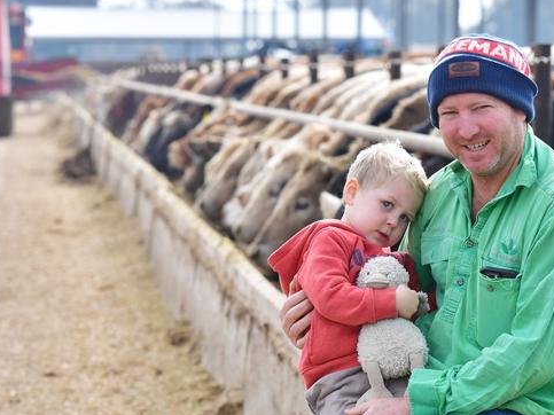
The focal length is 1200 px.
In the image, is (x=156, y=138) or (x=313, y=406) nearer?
(x=313, y=406)

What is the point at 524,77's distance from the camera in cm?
296

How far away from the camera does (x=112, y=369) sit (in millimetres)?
7031

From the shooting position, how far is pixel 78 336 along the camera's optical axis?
7.91 metres

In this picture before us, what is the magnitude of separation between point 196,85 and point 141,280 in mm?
9390

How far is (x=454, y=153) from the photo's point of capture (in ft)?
10.1

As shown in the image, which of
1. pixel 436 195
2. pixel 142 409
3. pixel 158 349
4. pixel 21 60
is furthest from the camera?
pixel 21 60

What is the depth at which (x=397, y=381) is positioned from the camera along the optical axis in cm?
316

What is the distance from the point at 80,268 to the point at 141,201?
1.80 m

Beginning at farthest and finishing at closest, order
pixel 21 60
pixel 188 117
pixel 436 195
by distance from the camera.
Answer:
1. pixel 21 60
2. pixel 188 117
3. pixel 436 195

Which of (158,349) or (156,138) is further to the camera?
(156,138)

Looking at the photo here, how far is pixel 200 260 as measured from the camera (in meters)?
7.73

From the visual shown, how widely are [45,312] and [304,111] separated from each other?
154 inches

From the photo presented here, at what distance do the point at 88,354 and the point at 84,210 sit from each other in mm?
7499

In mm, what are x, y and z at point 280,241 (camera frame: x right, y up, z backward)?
(23, -222, -7918)

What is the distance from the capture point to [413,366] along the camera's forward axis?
3092 millimetres

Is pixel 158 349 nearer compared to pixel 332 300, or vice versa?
pixel 332 300

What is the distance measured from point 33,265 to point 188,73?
11.0m

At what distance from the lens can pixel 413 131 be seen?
722 centimetres

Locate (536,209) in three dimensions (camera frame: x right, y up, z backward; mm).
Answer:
(622, -4, -2881)

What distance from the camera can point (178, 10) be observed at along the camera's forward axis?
78457 mm

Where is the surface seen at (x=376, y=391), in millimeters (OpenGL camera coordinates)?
(257, -474, -3099)

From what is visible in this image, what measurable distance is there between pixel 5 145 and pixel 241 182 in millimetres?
17938
